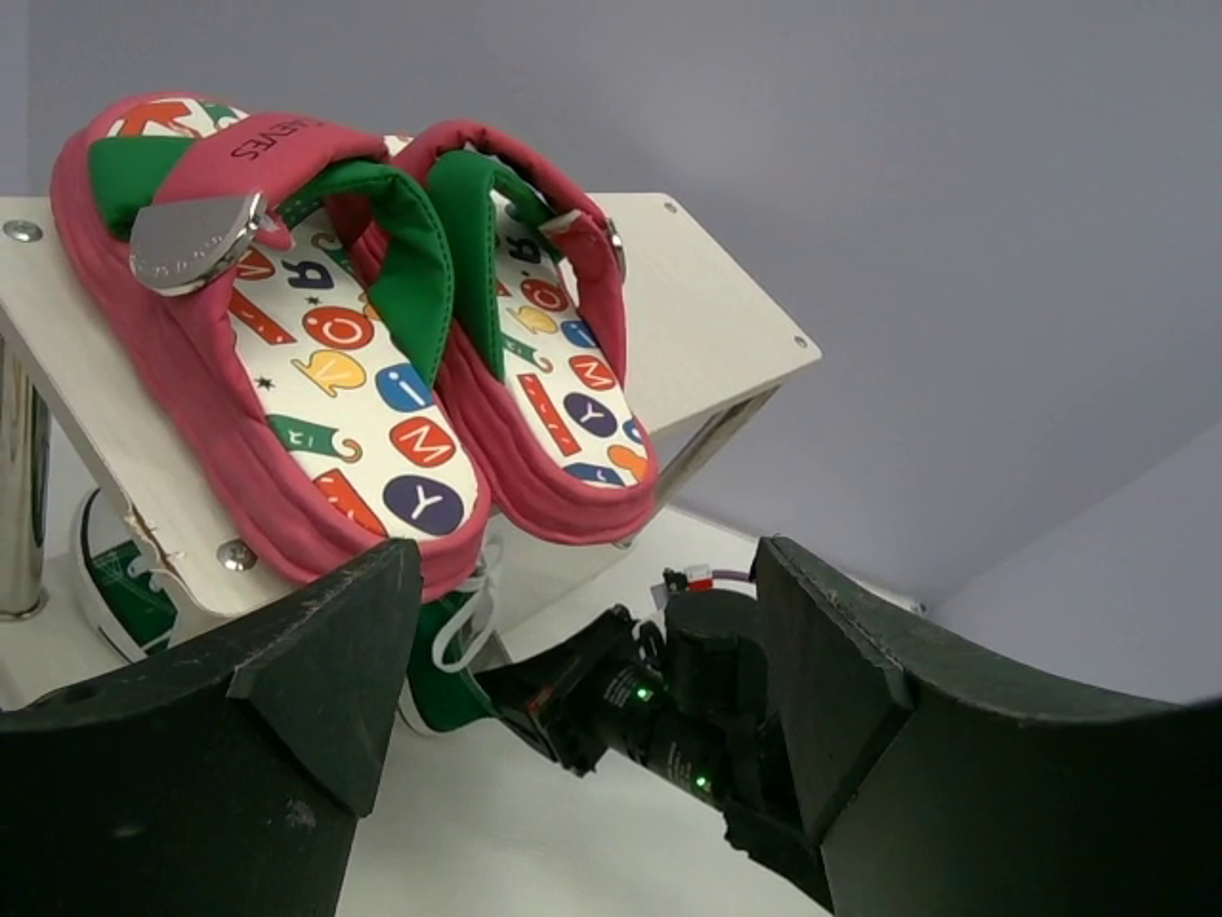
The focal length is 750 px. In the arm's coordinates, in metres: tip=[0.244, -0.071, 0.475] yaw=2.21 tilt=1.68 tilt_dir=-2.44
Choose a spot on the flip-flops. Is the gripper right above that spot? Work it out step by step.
Flip-flops: at (365, 365)
Spot straight below the gripper: (446, 715)
Offset right in the image ~ -0.051 m
Offset up in the image ~ 0.123 m
Image right, in the arm's axes = (cos(yaw), sin(yaw)) = (cos(2.21), sin(2.21)) = (-0.597, 0.803)
Image up, in the arm's axes = (-sin(yaw), cos(yaw)) = (-0.803, -0.597)
Move = offset right * image right + offset up * image up = -0.051 * (-0.597, 0.803) + 0.123 * (-0.803, -0.597) = (-0.068, -0.114) m
New position = tip + move = (0.244, -0.071) + (-0.068, -0.114) = (0.176, -0.185) m
Distance to move = sqrt((-0.068)**2 + (-0.114)**2) = 0.133 m
Lined up (within 0.02 m)? 0.133 >= 0.02, so no
